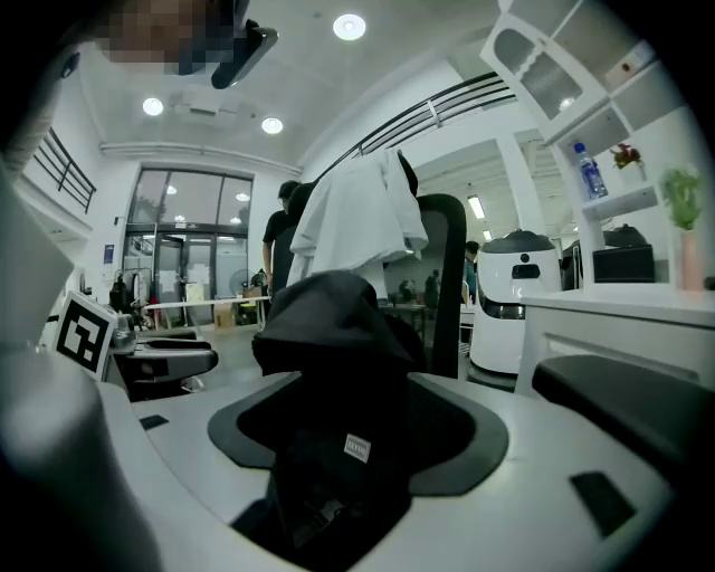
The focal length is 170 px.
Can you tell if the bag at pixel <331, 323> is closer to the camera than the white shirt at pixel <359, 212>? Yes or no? yes
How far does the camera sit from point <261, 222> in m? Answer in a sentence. I'd estimate 4.34 m.
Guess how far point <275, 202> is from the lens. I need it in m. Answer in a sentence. I'd estimate 4.54 m.
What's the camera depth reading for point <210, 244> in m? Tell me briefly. About 3.61 m from the camera.
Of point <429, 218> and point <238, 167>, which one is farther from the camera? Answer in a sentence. Point <238, 167> is further away.
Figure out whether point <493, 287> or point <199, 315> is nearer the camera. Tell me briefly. Closer: point <493, 287>
